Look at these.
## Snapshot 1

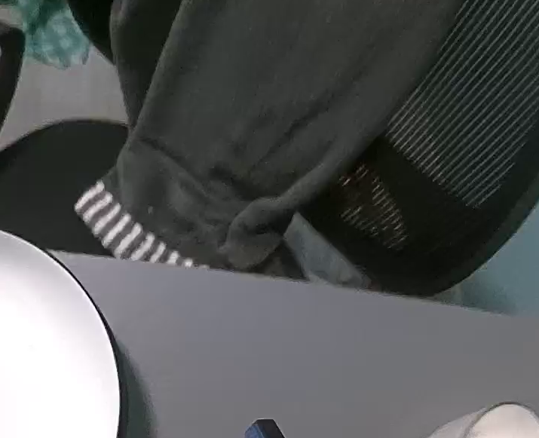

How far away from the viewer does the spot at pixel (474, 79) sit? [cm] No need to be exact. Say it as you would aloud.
Thirty-two centimetres
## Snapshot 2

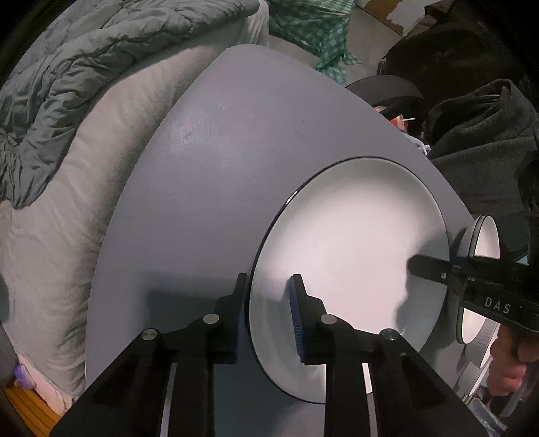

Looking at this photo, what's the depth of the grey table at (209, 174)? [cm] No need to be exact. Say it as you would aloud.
Twelve centimetres
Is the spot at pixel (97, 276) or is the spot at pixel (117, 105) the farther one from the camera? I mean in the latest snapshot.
The spot at pixel (117, 105)
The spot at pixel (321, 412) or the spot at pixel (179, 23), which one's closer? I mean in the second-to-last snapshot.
The spot at pixel (321, 412)
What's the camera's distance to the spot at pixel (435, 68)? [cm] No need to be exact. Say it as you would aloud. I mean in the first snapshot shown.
Thirty-four centimetres
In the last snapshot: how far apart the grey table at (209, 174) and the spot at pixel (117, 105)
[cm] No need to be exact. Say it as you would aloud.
Forty-four centimetres
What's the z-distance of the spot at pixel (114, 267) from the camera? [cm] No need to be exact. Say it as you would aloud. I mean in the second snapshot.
Ten centimetres
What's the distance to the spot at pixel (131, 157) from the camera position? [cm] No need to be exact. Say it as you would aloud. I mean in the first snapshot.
Fifty-one centimetres
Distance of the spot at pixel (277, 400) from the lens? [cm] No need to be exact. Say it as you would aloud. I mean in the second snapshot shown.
Thirteen centimetres
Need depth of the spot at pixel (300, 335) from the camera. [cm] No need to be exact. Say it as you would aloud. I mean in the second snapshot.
Seven centimetres
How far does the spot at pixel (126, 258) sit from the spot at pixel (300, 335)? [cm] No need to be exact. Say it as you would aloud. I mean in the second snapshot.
Eleven centimetres
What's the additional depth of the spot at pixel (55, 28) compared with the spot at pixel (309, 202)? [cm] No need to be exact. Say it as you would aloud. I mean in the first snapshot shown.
Seventy centimetres
